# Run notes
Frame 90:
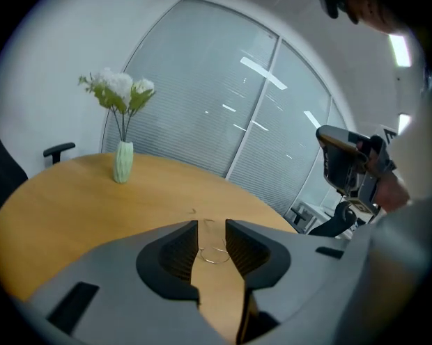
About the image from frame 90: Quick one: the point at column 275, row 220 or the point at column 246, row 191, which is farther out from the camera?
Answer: point at column 246, row 191
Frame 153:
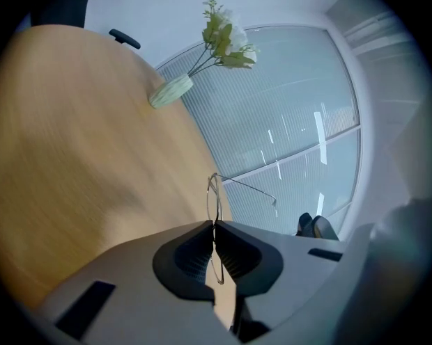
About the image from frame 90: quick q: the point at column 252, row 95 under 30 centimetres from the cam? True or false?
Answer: false
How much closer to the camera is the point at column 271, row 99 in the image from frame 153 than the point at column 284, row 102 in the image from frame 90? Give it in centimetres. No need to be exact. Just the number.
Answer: 16
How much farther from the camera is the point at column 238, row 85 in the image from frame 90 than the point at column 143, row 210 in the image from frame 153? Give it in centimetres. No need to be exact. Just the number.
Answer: 54
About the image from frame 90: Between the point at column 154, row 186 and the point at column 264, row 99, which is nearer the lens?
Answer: point at column 154, row 186
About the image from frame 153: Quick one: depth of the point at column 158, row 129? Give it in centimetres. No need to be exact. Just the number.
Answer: 24
